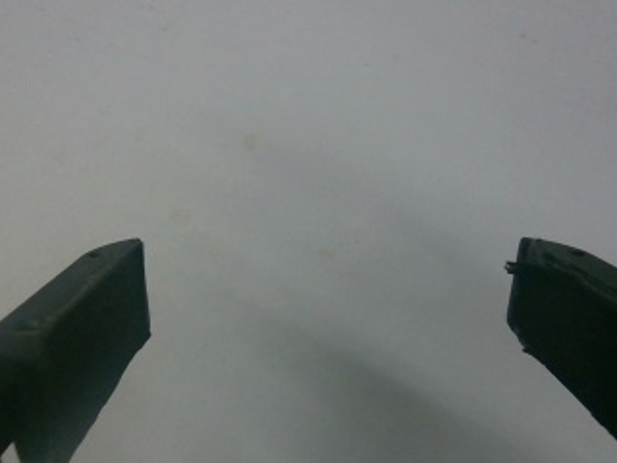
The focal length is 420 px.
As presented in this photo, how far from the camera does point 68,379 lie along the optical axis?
0.07 metres

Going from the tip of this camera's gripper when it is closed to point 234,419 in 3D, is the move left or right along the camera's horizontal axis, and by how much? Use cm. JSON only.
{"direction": "left", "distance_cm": 2.7}

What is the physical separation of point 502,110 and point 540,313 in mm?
120

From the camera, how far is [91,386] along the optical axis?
0.241ft

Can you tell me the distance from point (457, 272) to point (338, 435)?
0.226ft

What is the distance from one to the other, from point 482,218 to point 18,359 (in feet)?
0.49

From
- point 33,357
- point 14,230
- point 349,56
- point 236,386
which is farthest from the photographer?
point 349,56

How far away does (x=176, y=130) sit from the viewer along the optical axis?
0.579 ft

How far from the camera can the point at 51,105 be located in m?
0.18

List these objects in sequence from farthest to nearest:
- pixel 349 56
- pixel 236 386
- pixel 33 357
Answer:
1. pixel 349 56
2. pixel 236 386
3. pixel 33 357

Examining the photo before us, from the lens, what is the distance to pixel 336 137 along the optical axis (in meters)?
0.17

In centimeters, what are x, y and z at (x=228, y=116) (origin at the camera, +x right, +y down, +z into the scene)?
(-3.5, -4.9, 17.9)

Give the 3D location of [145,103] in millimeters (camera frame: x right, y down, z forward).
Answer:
(-72, -57, 182)

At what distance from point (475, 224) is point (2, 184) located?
0.19 m

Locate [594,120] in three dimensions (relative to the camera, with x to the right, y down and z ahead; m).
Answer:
(0.118, -0.046, 0.178)

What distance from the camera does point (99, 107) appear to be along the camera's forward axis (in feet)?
0.60

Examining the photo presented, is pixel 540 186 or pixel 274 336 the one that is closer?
pixel 274 336

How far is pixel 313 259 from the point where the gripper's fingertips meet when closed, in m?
0.04

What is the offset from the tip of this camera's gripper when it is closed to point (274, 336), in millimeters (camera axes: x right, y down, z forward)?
(-15, 29, 30)

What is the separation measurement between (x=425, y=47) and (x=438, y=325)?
0.418 feet

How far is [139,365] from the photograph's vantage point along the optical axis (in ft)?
0.45

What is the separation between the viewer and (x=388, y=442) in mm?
130

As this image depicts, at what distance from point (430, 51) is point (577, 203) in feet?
0.30

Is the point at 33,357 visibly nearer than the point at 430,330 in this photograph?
Yes

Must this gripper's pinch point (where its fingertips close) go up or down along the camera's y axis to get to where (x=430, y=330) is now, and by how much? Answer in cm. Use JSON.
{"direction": "down", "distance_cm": 2.7}

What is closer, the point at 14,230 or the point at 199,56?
the point at 14,230

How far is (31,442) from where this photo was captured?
2.43 inches
